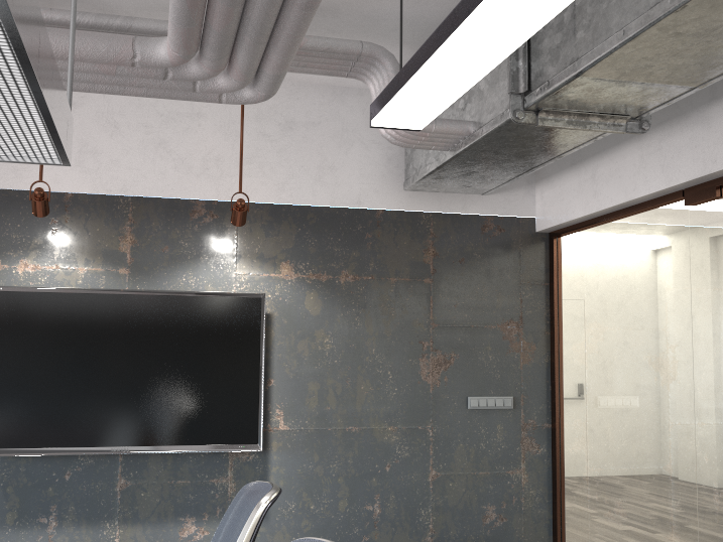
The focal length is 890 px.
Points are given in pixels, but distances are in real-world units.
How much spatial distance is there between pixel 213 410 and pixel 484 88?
8.13 ft

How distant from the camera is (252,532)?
2501 mm

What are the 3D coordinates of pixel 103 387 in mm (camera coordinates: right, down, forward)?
(-1495, 675, 5266)

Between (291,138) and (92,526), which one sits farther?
(291,138)

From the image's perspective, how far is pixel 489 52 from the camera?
2639 millimetres

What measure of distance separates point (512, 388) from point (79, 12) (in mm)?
3528

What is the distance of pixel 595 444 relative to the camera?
546 cm

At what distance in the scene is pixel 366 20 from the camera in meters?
4.76

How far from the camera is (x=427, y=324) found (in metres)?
5.88

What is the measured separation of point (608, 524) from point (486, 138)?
2.45m

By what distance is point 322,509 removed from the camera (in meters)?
5.61

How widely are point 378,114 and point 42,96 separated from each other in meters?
1.24

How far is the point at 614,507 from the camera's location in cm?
521

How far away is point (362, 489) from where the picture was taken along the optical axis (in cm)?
568

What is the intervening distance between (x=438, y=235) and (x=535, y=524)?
2034mm

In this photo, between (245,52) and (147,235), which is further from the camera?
(147,235)

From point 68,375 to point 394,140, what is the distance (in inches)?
90.8

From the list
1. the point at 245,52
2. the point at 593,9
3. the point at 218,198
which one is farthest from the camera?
the point at 218,198

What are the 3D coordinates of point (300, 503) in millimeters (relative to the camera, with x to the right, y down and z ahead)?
(-373, 1441, 5582)

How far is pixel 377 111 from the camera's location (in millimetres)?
3391

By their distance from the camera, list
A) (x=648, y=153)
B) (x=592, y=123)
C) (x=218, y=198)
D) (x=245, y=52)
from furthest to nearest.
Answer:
1. (x=218, y=198)
2. (x=648, y=153)
3. (x=592, y=123)
4. (x=245, y=52)

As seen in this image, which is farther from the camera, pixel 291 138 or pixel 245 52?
pixel 291 138

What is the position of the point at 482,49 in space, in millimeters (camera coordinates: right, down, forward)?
(357, -652, 2615)
